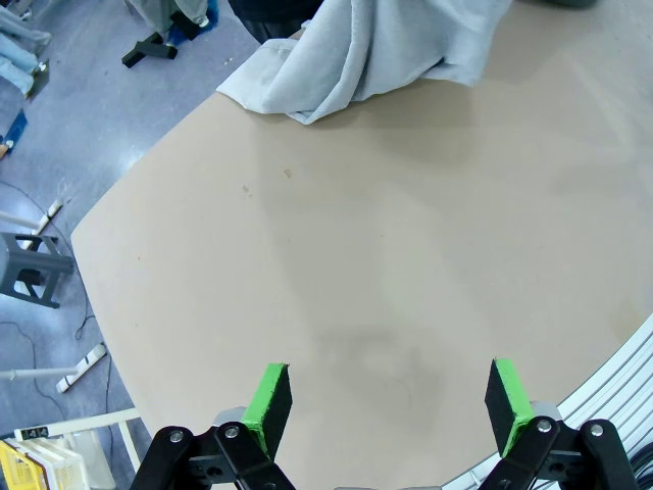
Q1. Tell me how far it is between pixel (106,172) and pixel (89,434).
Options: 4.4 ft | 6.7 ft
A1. 4.4 ft

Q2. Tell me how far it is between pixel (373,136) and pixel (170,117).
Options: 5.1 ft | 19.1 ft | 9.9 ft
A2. 5.1 ft

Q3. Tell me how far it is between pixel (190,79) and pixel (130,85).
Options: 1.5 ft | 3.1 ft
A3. 1.5 ft

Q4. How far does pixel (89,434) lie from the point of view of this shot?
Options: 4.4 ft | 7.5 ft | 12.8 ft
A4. 4.4 ft

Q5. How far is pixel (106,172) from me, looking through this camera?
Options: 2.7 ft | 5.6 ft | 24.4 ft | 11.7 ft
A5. 5.6 ft

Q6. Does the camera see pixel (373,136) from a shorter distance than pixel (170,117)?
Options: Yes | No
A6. Yes

